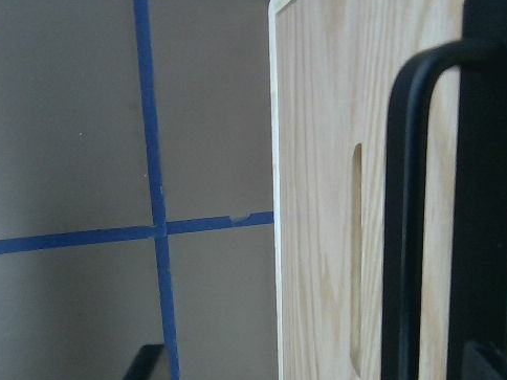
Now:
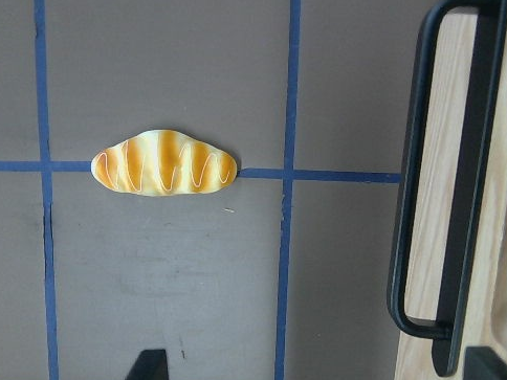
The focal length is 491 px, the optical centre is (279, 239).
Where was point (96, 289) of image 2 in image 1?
out of view
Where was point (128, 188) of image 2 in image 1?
out of view
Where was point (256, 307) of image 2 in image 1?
out of view
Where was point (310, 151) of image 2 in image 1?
out of view
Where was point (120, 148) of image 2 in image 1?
out of view
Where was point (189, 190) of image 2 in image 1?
out of view
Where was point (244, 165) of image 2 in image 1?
out of view
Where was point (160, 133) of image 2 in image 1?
out of view
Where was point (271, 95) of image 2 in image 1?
out of view
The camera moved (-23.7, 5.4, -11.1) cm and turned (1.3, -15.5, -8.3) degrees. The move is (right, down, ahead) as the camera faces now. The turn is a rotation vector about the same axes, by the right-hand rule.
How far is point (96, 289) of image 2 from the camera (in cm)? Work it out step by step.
Same point in image 1: out of view, so can't triangulate
Depth by eye ≈ 50.9 cm
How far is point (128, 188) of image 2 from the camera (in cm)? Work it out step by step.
Same point in image 1: out of view, so can't triangulate
Depth by eye ≈ 46.4 cm
